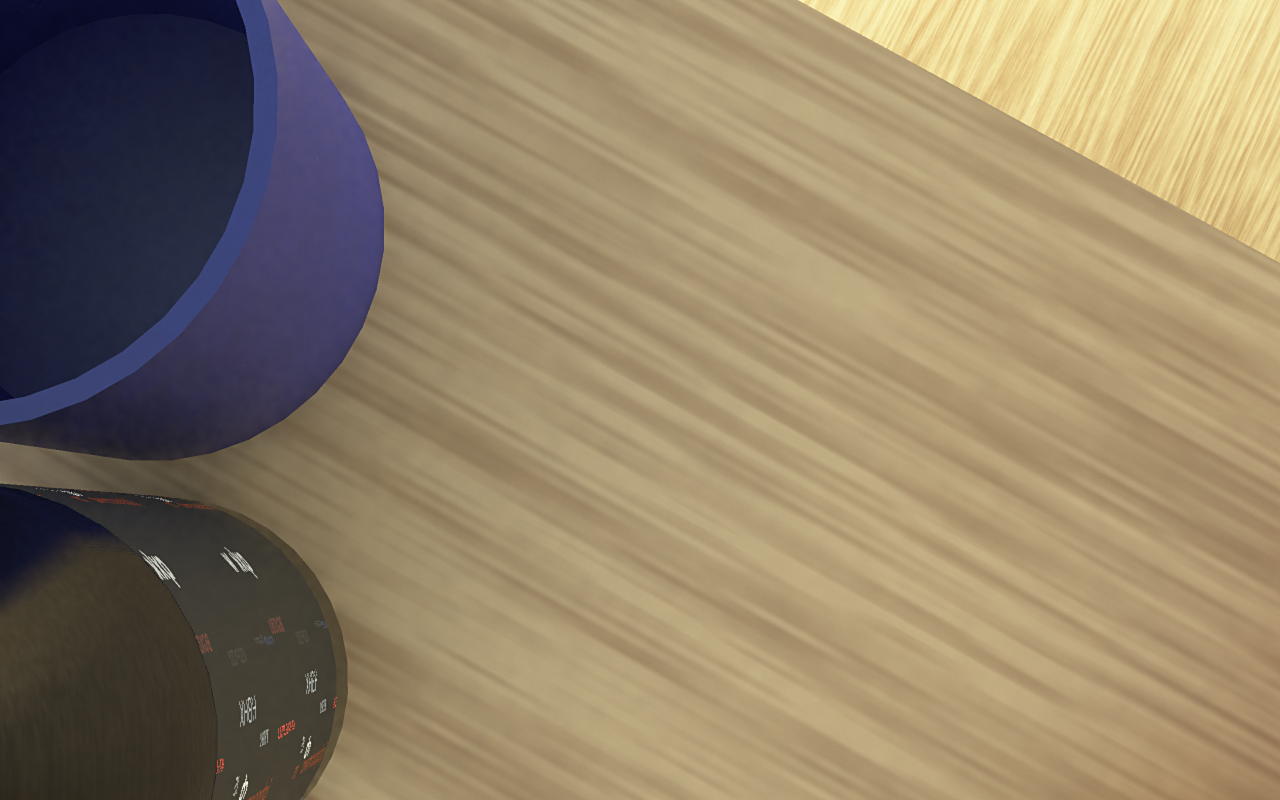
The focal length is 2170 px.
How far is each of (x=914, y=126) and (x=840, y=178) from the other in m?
0.016

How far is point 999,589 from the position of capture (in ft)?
1.267

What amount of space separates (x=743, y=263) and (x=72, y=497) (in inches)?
5.74

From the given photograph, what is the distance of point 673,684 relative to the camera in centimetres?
38.5

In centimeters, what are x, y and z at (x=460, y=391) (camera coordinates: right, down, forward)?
(-3.2, -0.2, 38.8)

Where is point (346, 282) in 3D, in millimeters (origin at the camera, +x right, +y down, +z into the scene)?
(-48, -19, 356)

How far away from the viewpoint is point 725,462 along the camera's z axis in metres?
0.387

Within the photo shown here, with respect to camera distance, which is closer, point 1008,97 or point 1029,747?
point 1029,747

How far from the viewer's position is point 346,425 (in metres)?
0.388

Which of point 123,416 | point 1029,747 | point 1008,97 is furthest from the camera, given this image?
point 1008,97

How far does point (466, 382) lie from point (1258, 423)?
14.2 centimetres

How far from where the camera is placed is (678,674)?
38.5cm

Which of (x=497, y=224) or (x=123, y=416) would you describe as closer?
(x=123, y=416)

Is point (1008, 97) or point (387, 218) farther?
point (1008, 97)

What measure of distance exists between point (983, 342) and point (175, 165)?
5.80 inches

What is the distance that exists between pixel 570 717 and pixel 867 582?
0.190 ft

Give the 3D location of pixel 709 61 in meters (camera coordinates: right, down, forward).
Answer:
(0.013, -0.061, 0.392)

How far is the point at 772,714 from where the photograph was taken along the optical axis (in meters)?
0.385

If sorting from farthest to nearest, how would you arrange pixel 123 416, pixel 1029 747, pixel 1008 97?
pixel 1008 97, pixel 1029 747, pixel 123 416

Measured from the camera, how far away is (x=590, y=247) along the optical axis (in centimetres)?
39.0

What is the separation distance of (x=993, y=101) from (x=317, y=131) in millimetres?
630

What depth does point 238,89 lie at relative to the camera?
1.271 feet

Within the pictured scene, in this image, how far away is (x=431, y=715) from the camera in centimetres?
38.5
